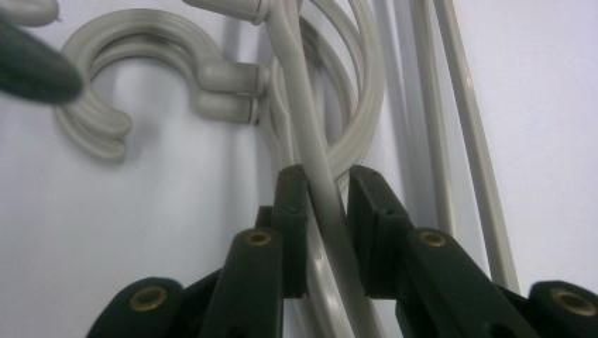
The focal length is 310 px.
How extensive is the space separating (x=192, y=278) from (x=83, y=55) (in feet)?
0.353

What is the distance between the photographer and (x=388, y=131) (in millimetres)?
178

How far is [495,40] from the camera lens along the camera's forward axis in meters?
0.230

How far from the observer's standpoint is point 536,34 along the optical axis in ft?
0.811

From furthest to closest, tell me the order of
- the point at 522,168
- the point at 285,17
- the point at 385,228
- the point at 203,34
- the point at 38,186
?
the point at 522,168 → the point at 203,34 → the point at 38,186 → the point at 285,17 → the point at 385,228

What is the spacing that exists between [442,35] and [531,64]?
86 millimetres

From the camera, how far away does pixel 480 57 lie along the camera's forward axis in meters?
0.220

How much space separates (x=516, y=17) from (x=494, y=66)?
63 mm

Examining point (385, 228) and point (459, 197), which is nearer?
point (385, 228)

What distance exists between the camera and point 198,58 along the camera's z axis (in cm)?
14.1

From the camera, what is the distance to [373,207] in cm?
7.6

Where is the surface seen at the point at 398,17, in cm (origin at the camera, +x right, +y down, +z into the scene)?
(6.7, -10.2, 20.5)

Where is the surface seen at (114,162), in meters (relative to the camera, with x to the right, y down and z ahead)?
(-0.079, -0.003, 0.131)

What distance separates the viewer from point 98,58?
135mm

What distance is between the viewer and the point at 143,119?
13.9 centimetres

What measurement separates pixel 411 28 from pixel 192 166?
0.552 ft

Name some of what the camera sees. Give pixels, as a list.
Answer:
- top hanger [327, 204]

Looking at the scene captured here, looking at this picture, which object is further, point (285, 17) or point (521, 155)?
point (521, 155)
